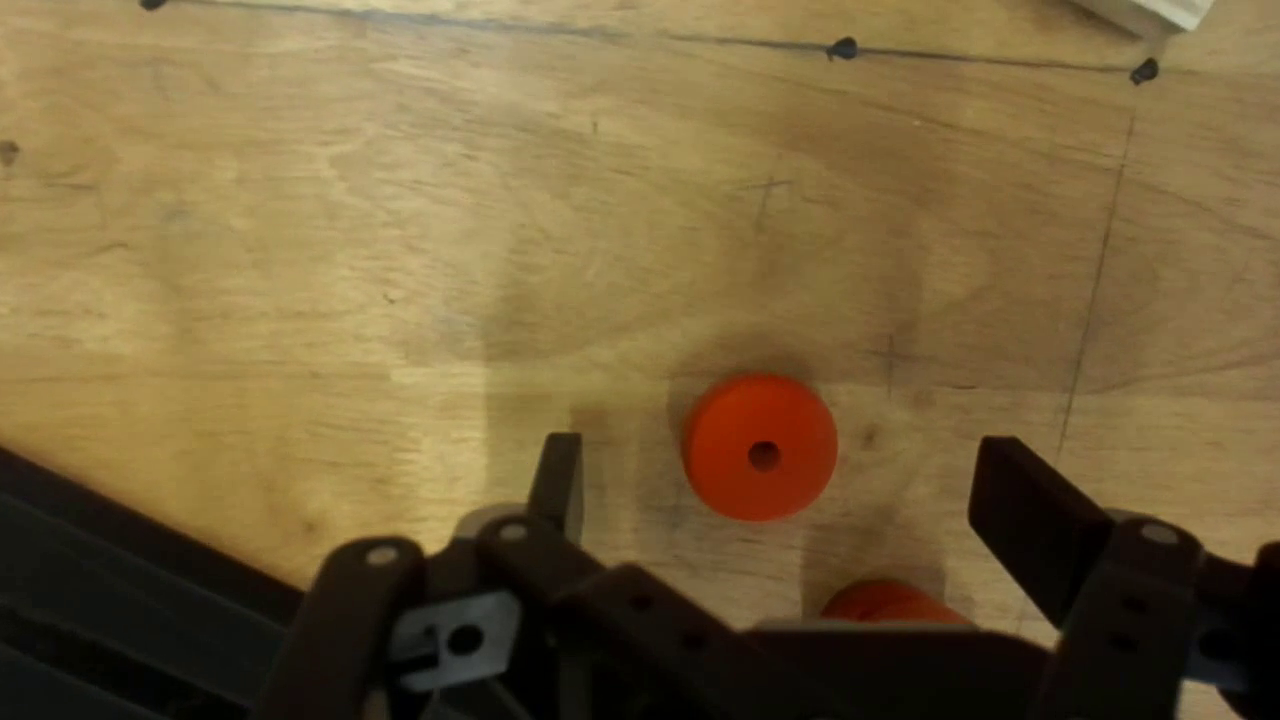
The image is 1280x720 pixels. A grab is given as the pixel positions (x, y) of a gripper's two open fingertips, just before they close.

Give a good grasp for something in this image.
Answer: [[647, 495], [867, 387]]

